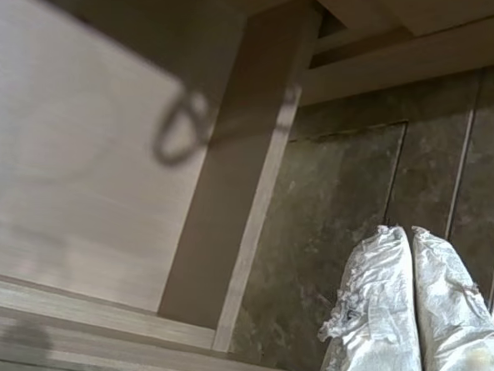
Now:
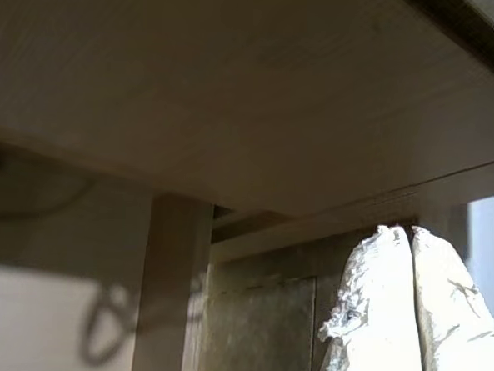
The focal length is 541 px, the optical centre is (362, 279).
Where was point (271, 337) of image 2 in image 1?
[342, 182]
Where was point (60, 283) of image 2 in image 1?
[147, 69]
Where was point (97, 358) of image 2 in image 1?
[168, 158]
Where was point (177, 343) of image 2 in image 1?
[257, 153]
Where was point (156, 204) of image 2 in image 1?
[251, 23]
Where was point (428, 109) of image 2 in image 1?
out of view
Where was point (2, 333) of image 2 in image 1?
[84, 97]
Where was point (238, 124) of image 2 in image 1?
out of view
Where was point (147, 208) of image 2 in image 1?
[241, 26]
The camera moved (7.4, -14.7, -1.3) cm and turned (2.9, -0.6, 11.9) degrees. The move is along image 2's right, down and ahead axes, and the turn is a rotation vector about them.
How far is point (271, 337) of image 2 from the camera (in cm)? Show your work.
In image 1: (342, 182)
Lens distortion: small
Without the rotation = (342, 182) rotated by (-2.9, 0.6, -11.9) degrees = (331, 215)
Shift in y = 215 − 337 = -122 px
Pixels from centre = 215 − 279 = -64 px
Depth = (focal length × move down − pixels from centre × move ahead) / shift = (541 × (-14.7) − (-64) × (-1.3)) / (-122) = (-7952.7 − 83.2) / (-122) = -8035.9 / (-122) = 65.9 cm
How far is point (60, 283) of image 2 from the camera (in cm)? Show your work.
In image 1: (147, 69)
Lens distortion: small
Without the rotation = (147, 69) rotated by (-2.9, 0.6, -11.9) degrees = (122, 147)
Shift in y = 147 − 283 = -136 px
Pixels from centre = 147 − 279 = -132 px
Depth = (focal length × move down − pixels from centre × move ahead) / shift = (541 × (-14.7) − (-132) × (-1.3)) / (-136) = (-7952.7 − 171.6) / (-136) = -8124.3 / (-136) = 59.7 cm
